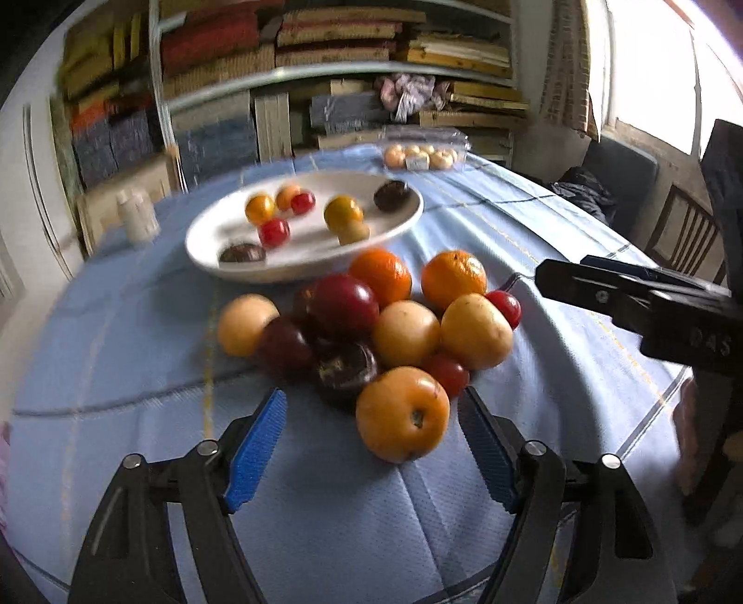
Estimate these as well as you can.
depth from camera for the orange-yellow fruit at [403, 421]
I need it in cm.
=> roughly 11.2 cm
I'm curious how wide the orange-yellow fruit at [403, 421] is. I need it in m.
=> roughly 0.043 m
